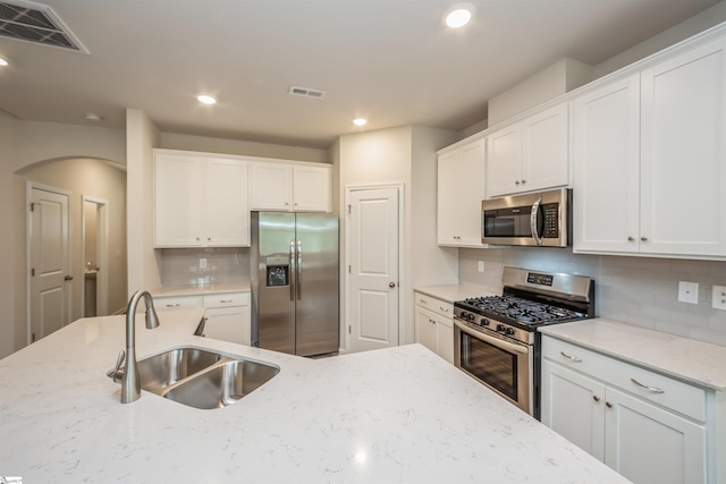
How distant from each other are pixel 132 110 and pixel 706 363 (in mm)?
4500

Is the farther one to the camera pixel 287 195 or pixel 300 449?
pixel 287 195

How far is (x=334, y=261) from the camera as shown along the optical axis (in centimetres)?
360

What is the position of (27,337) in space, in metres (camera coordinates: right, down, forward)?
(-3.70, 1.05, 3.33)

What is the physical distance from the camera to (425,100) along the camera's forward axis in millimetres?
2789

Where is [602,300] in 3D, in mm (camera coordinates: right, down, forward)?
(1674, 411, 2109)

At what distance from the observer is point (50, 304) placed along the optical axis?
377 cm

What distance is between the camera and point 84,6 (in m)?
1.65

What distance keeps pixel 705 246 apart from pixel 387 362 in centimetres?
159

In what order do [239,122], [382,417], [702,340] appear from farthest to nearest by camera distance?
[239,122]
[702,340]
[382,417]

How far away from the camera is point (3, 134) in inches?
120

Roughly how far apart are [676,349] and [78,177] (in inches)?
259

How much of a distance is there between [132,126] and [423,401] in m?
3.54

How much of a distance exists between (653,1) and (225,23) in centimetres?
238

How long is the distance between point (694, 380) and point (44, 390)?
2.57 metres

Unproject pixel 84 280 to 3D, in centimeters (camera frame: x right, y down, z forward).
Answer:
(-429, 59, 466)

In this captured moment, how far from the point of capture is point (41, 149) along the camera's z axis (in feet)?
10.8

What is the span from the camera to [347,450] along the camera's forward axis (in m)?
0.84

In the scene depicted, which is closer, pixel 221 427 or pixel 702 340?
pixel 221 427

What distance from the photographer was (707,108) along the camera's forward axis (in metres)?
1.42

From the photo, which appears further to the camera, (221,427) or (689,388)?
(689,388)

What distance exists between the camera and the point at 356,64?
2.21 m

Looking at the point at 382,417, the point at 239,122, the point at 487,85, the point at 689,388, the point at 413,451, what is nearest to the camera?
the point at 413,451
